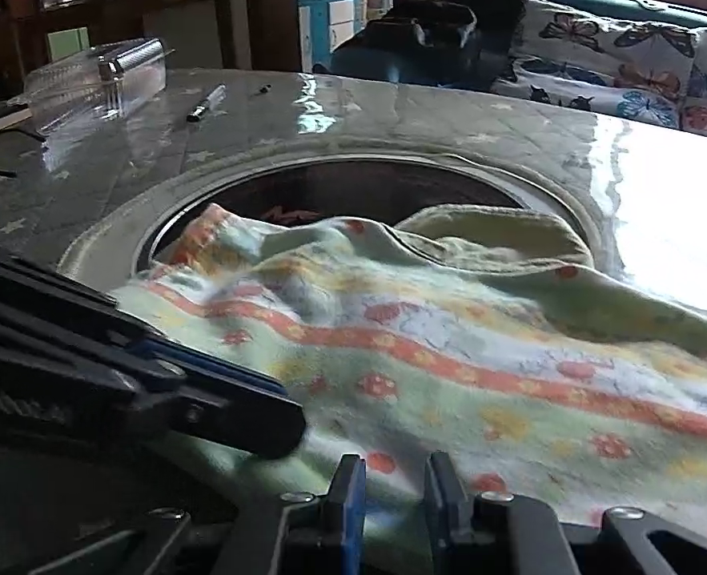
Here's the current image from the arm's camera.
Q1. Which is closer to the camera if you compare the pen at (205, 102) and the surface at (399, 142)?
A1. That would be the surface at (399, 142).

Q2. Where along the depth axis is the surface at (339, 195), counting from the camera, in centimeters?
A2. 39.9cm from the camera.

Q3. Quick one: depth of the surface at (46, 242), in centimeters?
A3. 36.5cm or so.

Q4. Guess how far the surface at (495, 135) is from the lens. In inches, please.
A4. Somewhere near 19.3in.

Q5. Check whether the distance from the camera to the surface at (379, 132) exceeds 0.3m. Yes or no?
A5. Yes

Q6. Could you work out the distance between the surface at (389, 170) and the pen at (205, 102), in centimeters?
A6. roughly 27.3cm

